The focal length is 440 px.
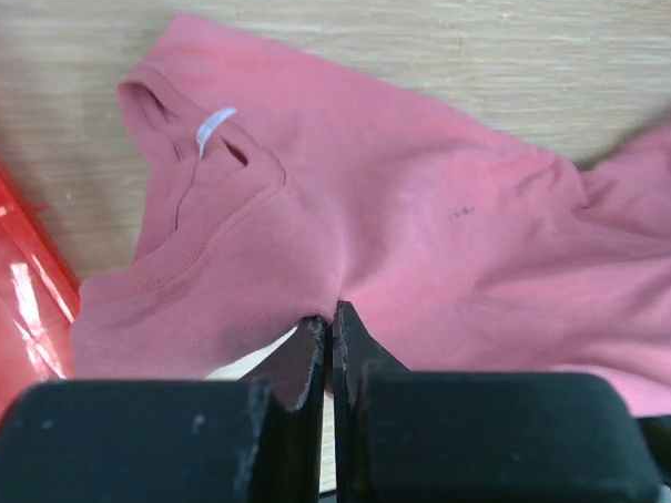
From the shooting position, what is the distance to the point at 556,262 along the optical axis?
387 mm

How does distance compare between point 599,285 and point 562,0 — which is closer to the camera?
point 599,285

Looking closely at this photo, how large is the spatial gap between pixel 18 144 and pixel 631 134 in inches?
22.63

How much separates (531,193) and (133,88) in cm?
33.7

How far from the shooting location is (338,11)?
1.178 feet

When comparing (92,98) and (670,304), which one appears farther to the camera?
(670,304)

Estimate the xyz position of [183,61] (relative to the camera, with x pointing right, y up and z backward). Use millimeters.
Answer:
(-102, 128, -293)

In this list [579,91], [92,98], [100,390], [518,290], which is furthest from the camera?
[579,91]

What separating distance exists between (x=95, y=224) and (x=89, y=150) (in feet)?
0.179

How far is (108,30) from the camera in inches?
12.34

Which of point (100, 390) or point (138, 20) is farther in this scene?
point (138, 20)

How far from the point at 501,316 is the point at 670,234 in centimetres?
20.8

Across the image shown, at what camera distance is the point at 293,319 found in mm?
166

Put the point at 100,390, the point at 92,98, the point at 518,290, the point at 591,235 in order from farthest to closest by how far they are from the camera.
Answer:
the point at 591,235 > the point at 518,290 > the point at 92,98 > the point at 100,390

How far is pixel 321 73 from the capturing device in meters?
0.331

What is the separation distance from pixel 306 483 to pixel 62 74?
34.8cm

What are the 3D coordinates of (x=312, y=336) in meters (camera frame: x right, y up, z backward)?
(-0.006, -0.021, -0.107)

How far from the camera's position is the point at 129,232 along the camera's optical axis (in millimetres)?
335

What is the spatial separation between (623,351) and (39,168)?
0.494 metres

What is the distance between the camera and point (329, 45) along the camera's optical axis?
0.361m

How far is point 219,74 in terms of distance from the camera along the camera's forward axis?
0.300 meters

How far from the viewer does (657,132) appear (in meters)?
0.464

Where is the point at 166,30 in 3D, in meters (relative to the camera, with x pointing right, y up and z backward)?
(-0.116, 0.153, -0.300)
